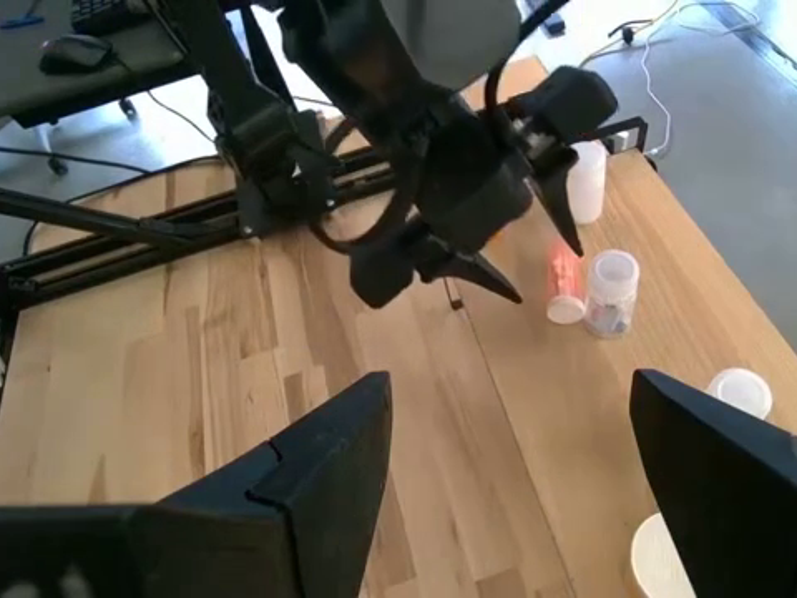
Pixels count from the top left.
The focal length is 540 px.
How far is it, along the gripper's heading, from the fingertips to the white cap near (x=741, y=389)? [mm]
Looks like 159mm.
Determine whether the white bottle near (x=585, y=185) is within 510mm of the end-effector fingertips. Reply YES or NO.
YES
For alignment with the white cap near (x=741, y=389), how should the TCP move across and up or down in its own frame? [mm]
Move 137mm right and 92mm down.
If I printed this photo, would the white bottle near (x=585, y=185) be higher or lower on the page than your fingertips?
The white bottle near (x=585, y=185) is higher in the photo.
